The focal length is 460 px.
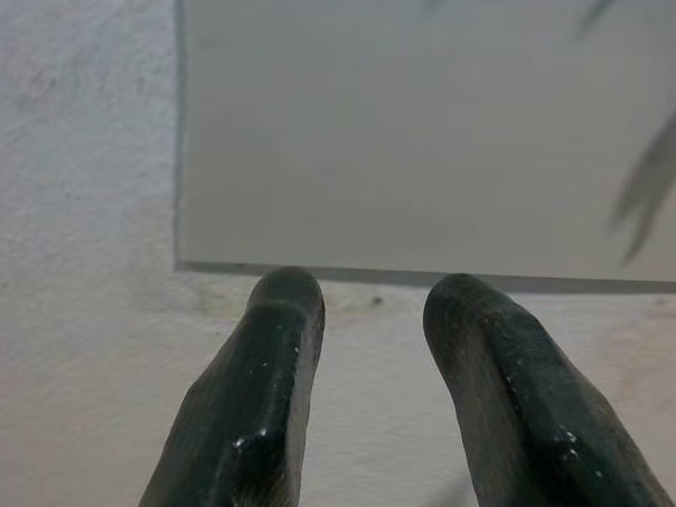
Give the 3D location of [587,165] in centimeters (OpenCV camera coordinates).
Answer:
(10.9, -3.9, 19.8)

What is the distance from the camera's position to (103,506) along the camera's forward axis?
24.2cm

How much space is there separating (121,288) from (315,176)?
3.59 inches

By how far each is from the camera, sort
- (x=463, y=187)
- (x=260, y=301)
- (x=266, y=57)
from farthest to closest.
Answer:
1. (x=463, y=187)
2. (x=266, y=57)
3. (x=260, y=301)

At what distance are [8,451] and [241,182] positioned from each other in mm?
172

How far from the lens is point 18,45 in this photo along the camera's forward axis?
14.2cm

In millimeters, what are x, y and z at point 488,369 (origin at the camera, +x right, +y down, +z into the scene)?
(23, 18, 70)

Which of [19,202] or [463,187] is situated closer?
[19,202]

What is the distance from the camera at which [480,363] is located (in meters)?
0.073

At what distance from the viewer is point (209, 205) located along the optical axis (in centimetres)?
17.6

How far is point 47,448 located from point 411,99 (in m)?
0.229

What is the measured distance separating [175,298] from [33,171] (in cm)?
6.9

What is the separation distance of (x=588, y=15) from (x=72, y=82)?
183mm

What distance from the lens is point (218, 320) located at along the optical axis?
20.3 cm

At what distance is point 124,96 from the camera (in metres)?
0.154

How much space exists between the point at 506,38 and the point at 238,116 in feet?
0.332

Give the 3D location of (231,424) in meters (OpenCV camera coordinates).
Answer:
(-0.014, 0.022, 0.058)

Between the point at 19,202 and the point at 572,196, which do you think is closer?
the point at 19,202

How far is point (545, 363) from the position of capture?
0.216 ft

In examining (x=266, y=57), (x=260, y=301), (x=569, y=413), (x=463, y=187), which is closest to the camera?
(x=569, y=413)

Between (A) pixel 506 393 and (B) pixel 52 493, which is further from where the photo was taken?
(B) pixel 52 493

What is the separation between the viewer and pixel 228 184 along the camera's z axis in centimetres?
17.3

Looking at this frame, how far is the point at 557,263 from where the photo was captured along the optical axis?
22.2cm
